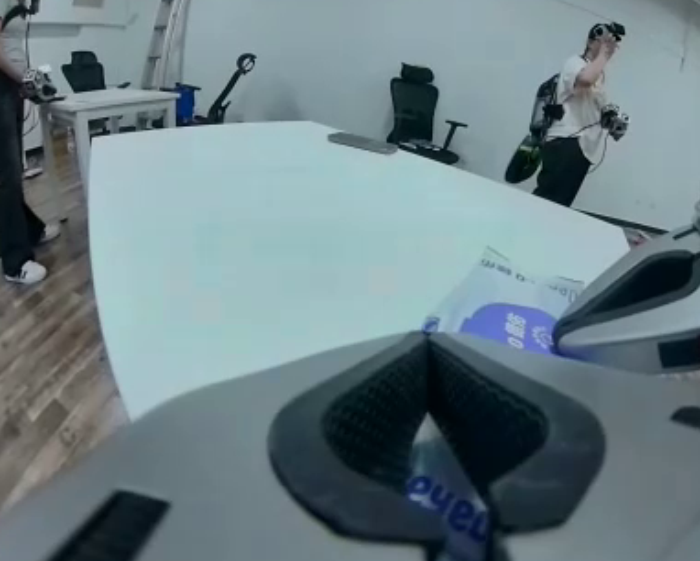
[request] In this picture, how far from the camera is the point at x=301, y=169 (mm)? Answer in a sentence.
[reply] In camera coordinates, the point at x=301, y=169 has a depth of 412 millimeters.
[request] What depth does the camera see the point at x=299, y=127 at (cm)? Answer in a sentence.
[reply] In camera coordinates, the point at x=299, y=127 has a depth of 70.5 centimeters.
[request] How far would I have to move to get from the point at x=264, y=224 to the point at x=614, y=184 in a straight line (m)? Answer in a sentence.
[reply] From the point at x=264, y=224 to the point at x=614, y=184 it is 3.661 meters.
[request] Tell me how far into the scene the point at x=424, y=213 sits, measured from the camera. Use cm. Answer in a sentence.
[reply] The camera sees the point at x=424, y=213 at a depth of 32.9 centimeters.
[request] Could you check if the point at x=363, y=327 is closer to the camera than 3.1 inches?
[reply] no
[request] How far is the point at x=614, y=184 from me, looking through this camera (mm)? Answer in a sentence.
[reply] In camera coordinates, the point at x=614, y=184 has a depth of 2089 millimeters.
